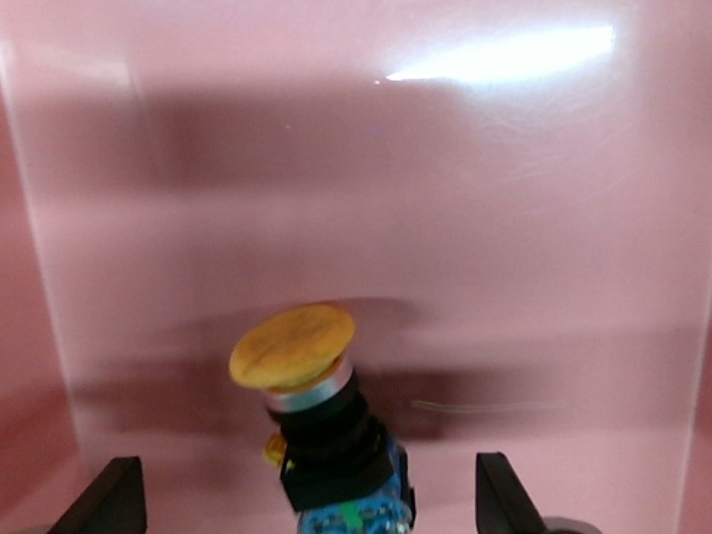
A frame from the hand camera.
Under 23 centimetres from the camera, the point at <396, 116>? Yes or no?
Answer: Yes.
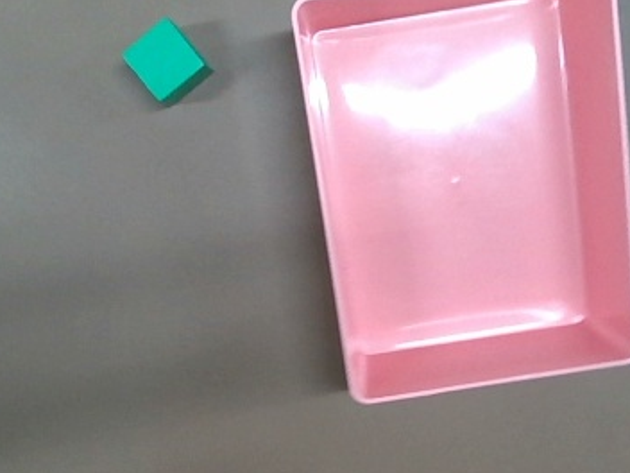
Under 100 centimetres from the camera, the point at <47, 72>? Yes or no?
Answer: Yes.
